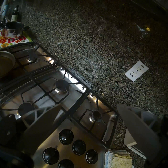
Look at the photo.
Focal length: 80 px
**Question:** How far from the camera would you say the black knob at <66, 136> is in inches?
**Answer:** Approximately 13.4 inches.

**Question:** How much is the width of the black knob at <66, 136> in inches?
**Answer:** Close to 2.6 inches.

